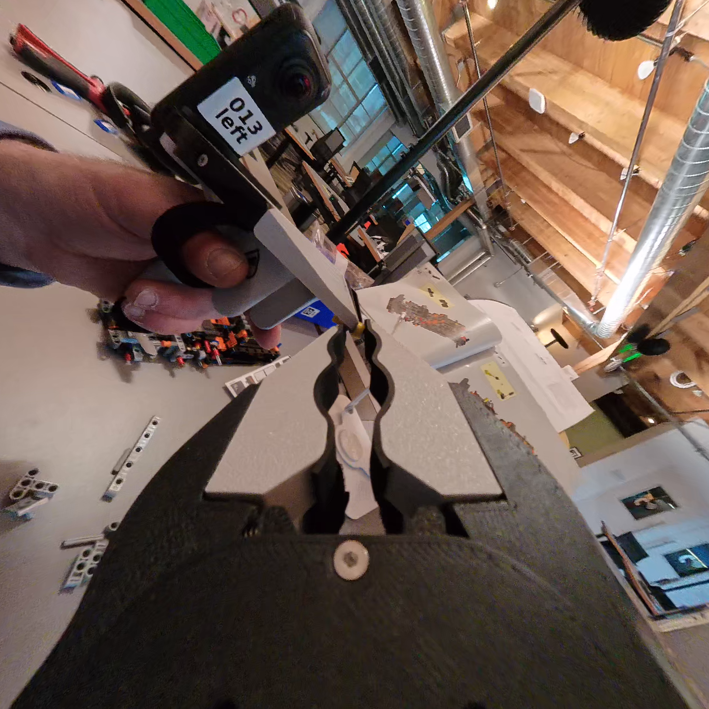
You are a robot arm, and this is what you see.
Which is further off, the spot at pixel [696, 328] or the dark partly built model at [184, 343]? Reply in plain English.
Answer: The spot at pixel [696, 328], by depth.
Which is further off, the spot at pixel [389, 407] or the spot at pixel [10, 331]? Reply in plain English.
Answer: The spot at pixel [10, 331], by depth.
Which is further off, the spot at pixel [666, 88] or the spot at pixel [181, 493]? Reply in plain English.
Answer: The spot at pixel [666, 88], by depth.
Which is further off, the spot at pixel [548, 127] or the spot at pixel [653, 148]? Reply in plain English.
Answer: The spot at pixel [548, 127], by depth.
